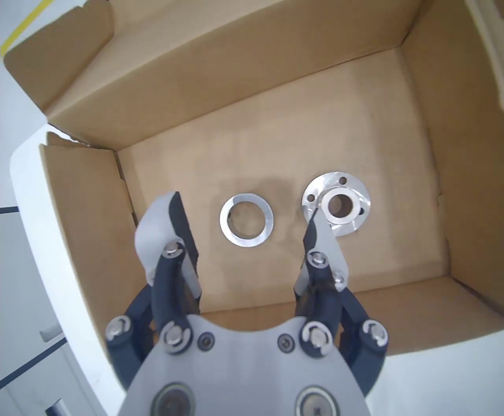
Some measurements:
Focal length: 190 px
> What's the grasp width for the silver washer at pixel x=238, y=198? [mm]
~49 mm
